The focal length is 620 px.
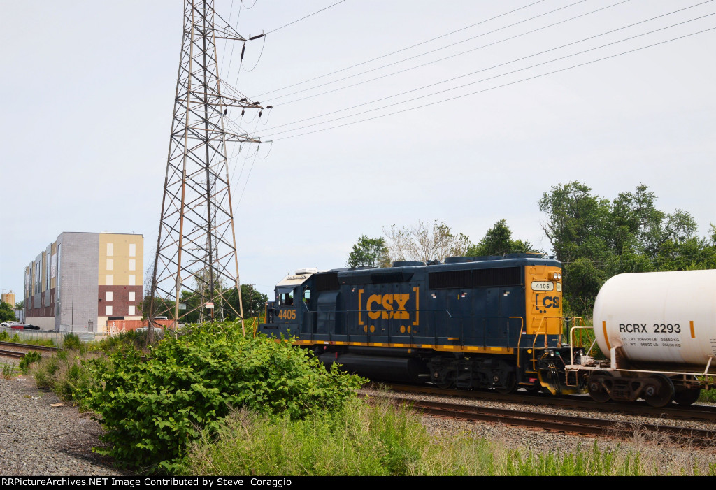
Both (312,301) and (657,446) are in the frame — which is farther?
(312,301)

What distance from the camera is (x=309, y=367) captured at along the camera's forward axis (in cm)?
1065

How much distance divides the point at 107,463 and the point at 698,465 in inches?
346

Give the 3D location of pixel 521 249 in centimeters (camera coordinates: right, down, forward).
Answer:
(1616, 48, 6144)

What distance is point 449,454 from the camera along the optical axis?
8.27 metres

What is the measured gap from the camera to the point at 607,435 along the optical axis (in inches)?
443

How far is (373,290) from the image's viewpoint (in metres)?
21.5

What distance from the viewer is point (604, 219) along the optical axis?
7794 centimetres

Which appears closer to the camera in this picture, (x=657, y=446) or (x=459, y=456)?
(x=459, y=456)

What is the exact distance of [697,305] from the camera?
46.0 feet

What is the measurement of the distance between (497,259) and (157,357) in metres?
11.2

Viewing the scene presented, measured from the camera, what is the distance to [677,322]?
14.3 metres

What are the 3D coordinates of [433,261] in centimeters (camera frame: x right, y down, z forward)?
(249, 55, 2042)

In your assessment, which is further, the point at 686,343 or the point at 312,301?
the point at 312,301

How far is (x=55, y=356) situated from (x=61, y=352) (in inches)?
25.2

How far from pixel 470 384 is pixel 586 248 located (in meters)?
60.3

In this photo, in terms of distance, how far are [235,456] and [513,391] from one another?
1183 centimetres

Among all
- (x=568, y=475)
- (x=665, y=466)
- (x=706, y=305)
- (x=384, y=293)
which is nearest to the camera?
(x=568, y=475)

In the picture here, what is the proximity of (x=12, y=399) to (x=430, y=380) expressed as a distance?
12208 millimetres

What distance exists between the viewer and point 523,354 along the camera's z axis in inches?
677

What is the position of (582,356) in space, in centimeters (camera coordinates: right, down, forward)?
(579, 288, 1606)

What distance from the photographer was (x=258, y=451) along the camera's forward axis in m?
7.98

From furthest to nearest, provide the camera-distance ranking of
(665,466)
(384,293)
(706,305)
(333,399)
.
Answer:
(384,293) → (706,305) → (333,399) → (665,466)
